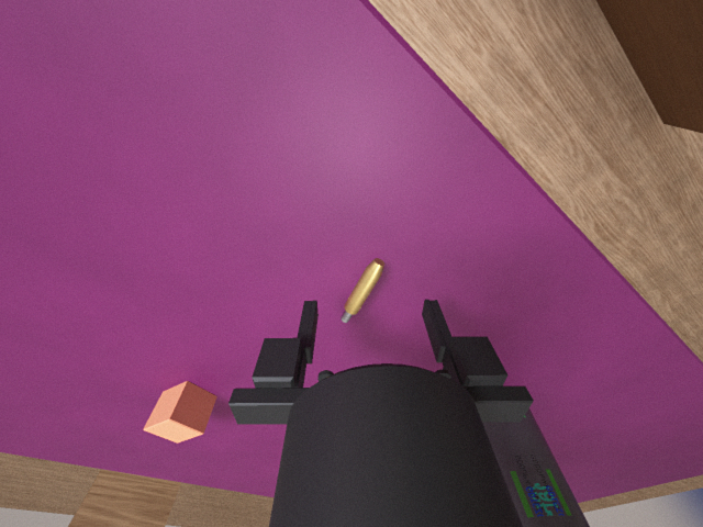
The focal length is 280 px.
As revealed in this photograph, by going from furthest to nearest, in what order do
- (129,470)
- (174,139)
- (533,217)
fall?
(129,470) → (533,217) → (174,139)

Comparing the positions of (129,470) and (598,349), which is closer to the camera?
(598,349)

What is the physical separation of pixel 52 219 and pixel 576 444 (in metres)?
0.49

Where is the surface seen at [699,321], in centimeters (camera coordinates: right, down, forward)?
(141.0, 23.4, 113.9)

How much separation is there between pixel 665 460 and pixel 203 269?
577 millimetres

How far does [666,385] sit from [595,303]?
0.16 meters

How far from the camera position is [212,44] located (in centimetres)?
9.4

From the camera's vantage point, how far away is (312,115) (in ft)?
0.35

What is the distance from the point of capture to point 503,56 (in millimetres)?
591

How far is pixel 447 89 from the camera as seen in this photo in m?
0.10

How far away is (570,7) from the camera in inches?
21.47

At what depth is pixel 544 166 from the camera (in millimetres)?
736

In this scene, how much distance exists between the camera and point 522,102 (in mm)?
645

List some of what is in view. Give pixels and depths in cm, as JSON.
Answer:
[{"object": "plug", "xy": [363, 289], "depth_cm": 15.2}, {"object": "cube", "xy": [181, 413], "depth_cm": 20.6}, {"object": "can", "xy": [533, 474], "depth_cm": 20.0}]

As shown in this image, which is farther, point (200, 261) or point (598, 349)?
point (598, 349)

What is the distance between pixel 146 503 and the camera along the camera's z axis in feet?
3.99

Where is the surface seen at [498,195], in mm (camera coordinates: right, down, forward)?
(68, -31, 130)
